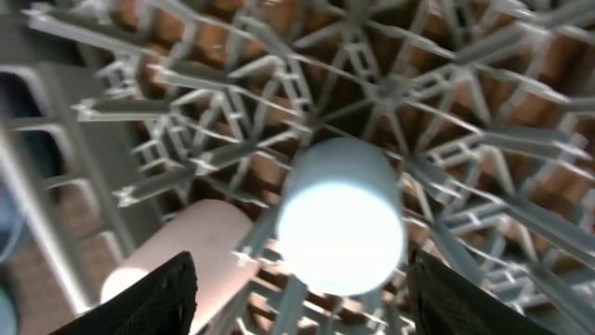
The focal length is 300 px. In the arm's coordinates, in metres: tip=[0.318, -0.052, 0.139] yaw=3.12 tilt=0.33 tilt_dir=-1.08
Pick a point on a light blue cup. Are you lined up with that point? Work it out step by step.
Light blue cup: pixel (340, 219)
Spot straight below the gripper: (311, 227)
Error right in the picture ≈ 0.013 m
Error up in the picture ≈ 0.004 m
Picture right, in the arm's axes = (cos(yaw), sin(yaw)) = (cos(3.12), sin(3.12)) = (-1.000, 0.022)
Picture up, in the arm's axes = (-sin(yaw), cos(yaw)) = (-0.022, -1.000)
Move = error right × picture right + error up × picture up = 0.013 × (-1.000, 0.022) + 0.004 × (-0.022, -1.000) = (-0.013, -0.004) m
Goal = tip + move = (0.318, -0.052) + (-0.013, -0.004) = (0.305, -0.056) m
Distance to move = √((-0.013)² + (-0.004)²) = 0.014 m
Lined up (within 0.02 m)? 0.014 < 0.02, so yes
